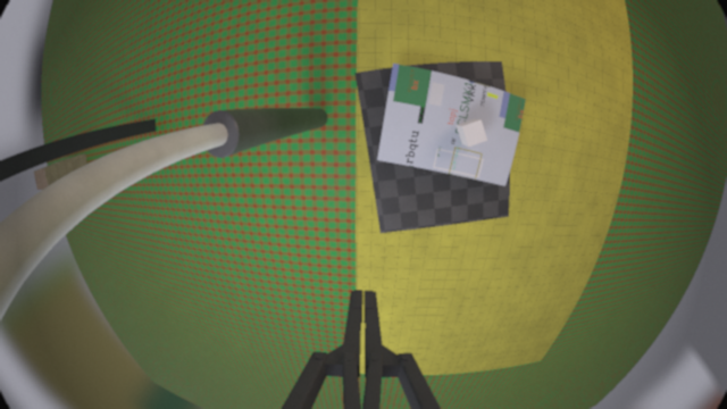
I want to know how far the book at <436, 118> is from the camera. Roughly is fine.
36 centimeters

The cube at <471, 132> from the book at <436, 118>, distance? Roughly is fine.
6 centimeters

Check which of the cube at <471, 132> and pixel <253, 374> is farther from the camera.
Pixel <253, 374>

What's farther from the viewpoint: pixel <528, 64> or pixel <160, 9>?
Pixel <160, 9>

Not the pixel distance, the real one: how far is pixel <253, 374> from pixel <457, 57>? Roughly is fine.
278 centimeters

What depth does the camera see pixel <291, 294> at? Roughly is fine.
147 centimeters

